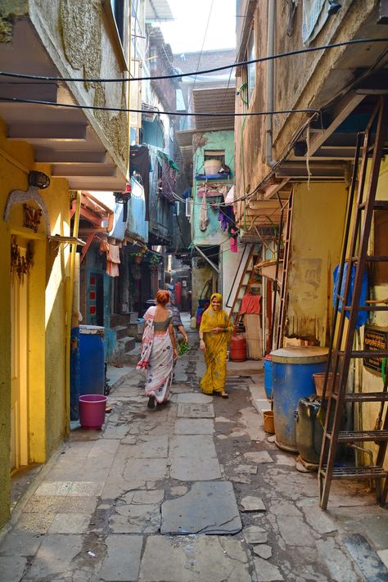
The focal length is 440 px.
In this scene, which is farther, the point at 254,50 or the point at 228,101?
the point at 228,101

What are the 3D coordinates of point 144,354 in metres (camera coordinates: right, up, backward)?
(-0.82, -1.05, -7.26)

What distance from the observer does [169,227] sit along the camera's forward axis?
924 inches

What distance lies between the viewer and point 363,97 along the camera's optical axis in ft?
9.63

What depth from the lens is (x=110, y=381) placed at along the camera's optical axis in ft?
30.6

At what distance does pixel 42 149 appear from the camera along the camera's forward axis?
4.38 meters

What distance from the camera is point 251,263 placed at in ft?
42.1

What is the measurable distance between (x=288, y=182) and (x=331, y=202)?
0.63m

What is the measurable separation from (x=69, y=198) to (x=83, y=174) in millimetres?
855

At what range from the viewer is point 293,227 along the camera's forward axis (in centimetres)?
553

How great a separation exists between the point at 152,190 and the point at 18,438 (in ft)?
48.8

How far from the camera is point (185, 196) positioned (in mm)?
21719

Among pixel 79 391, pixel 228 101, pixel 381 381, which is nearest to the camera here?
pixel 381 381

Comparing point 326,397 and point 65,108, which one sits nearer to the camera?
point 65,108

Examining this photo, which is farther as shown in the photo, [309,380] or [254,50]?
[254,50]

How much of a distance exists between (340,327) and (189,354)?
9.84m

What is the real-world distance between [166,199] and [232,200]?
11.4 meters

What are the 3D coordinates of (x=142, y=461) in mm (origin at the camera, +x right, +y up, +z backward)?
(-596, -1982, -5082)

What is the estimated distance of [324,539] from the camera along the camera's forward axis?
11.3ft

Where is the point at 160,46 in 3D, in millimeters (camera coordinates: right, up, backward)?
(-1605, 11851, -21141)

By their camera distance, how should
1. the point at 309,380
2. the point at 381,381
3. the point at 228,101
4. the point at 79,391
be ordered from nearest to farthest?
the point at 381,381 → the point at 309,380 → the point at 79,391 → the point at 228,101

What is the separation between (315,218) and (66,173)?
3.06 metres

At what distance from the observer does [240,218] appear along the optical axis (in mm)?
9758
